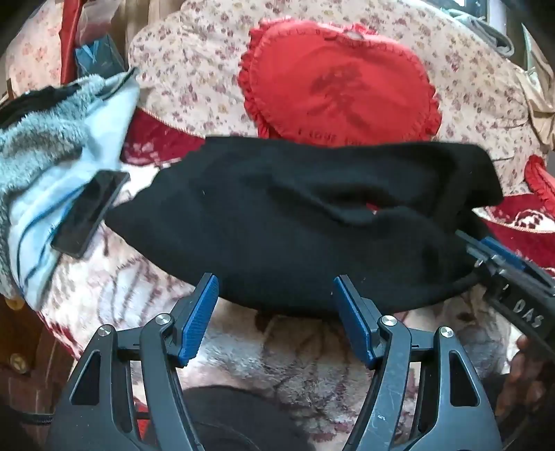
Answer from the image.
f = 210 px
Looking at the black pants near (295, 222) and the red heart-shaped pillow near (340, 90), what sits nearer the lens is the black pants.
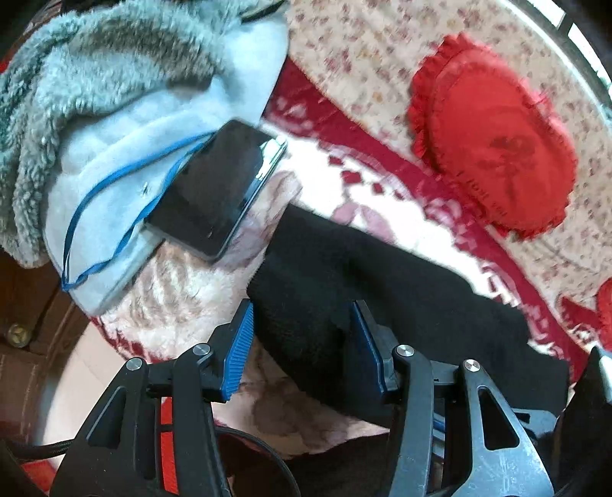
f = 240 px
Looking at the black phone near (218, 191) and the red frilled cushion near (493, 153), what sits nearer the lens is the black phone.
